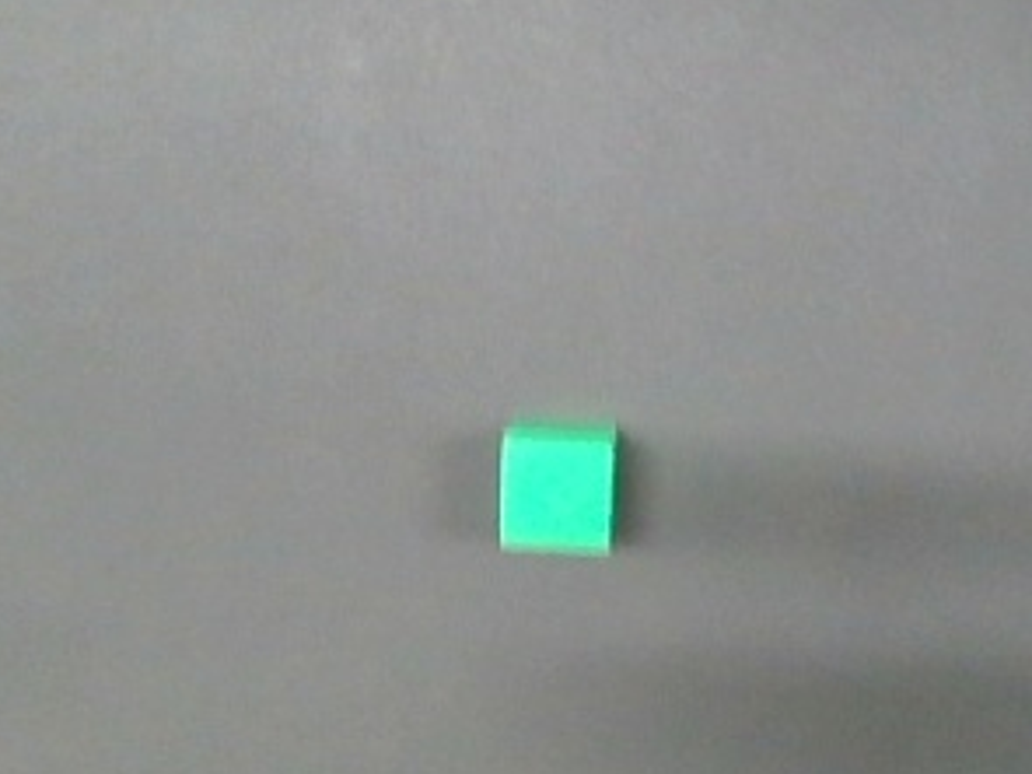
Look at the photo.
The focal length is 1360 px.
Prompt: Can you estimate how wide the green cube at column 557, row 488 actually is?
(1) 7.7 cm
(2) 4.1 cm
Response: (2)

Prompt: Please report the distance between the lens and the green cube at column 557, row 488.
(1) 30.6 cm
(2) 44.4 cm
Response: (2)

